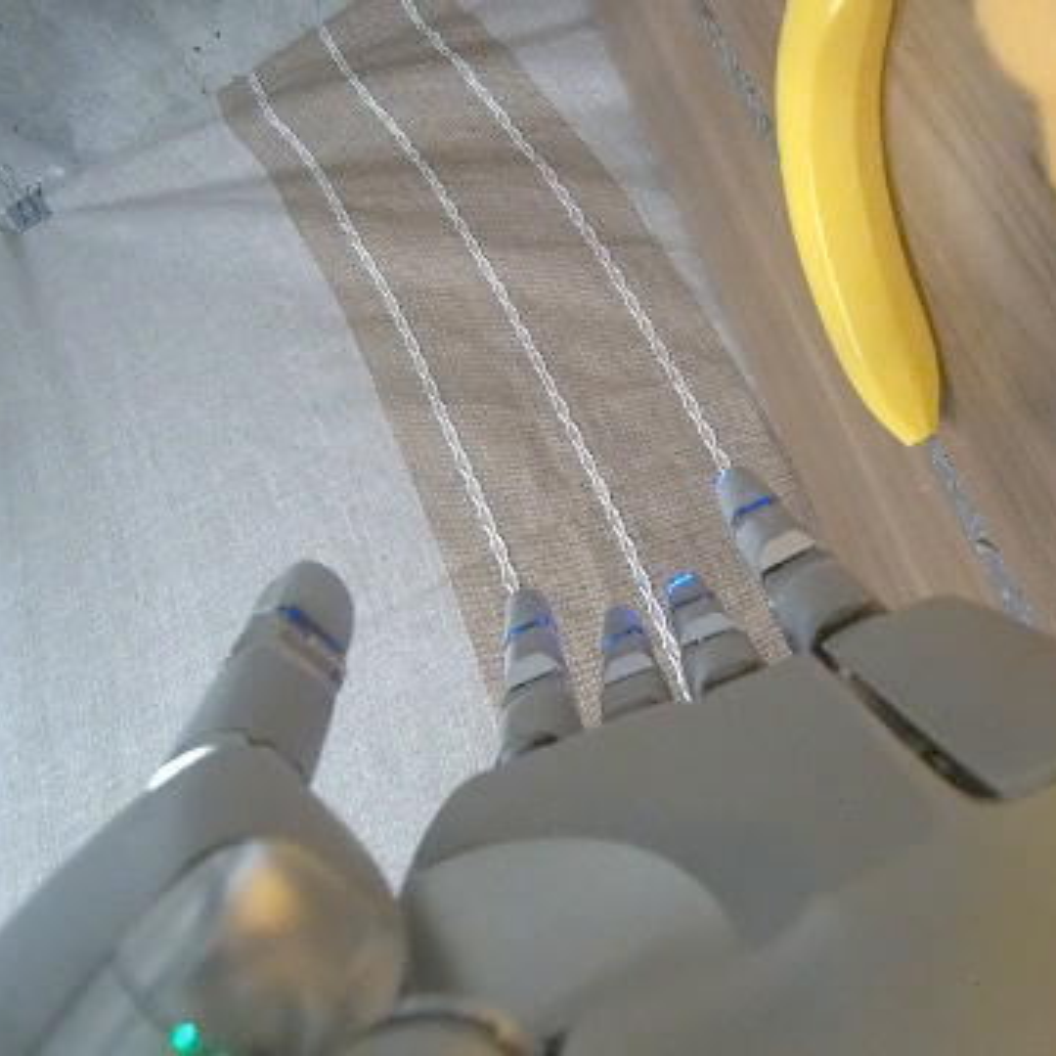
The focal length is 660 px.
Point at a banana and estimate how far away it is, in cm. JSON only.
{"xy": [855, 203], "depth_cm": 23.3}
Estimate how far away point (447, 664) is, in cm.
57.0
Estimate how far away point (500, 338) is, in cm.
65.7
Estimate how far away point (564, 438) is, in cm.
61.0
